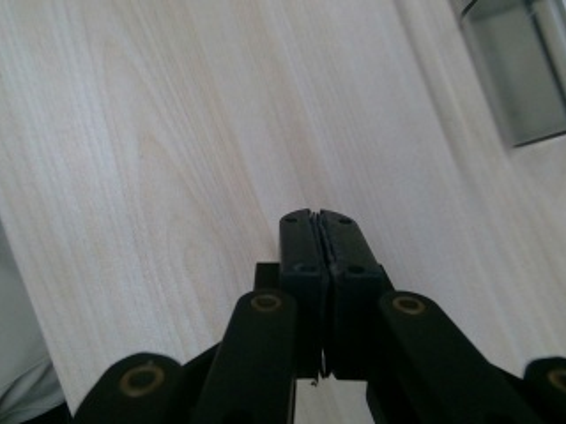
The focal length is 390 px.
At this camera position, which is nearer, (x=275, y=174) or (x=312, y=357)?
(x=312, y=357)

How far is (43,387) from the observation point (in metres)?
0.240

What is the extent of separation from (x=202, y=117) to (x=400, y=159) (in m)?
0.089

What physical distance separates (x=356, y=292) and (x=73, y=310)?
137 millimetres

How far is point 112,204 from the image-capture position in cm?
16.3

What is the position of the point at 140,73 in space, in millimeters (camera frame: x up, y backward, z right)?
(60, -164, -62)

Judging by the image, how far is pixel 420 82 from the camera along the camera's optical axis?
0.173 metres

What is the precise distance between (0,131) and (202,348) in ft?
0.414

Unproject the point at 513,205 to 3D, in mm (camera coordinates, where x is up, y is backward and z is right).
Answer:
(3, -174, 104)

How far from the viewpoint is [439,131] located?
0.173 meters

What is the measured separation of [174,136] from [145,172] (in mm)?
19

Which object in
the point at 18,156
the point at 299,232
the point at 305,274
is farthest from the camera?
the point at 18,156

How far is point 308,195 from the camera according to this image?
0.553 ft

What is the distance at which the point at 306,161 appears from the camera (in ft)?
0.553

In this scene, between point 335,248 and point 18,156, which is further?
point 18,156

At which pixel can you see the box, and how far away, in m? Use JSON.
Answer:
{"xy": [554, 71], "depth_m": 0.177}

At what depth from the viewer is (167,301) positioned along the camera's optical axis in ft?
0.538

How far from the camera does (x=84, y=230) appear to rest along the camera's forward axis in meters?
0.162
